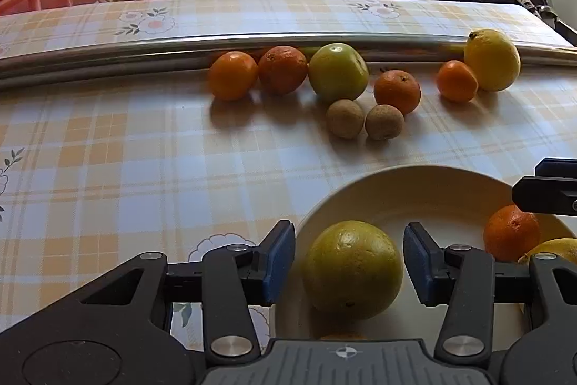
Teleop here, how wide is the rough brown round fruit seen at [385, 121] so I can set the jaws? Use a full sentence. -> Side to side, the width of the rough brown round fruit seen at [385, 121] is about 2.8 centimetres.
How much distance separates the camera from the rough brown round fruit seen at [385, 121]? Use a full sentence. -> In camera coordinates, the rough brown round fruit seen at [385, 121] has a depth of 28.3 centimetres.
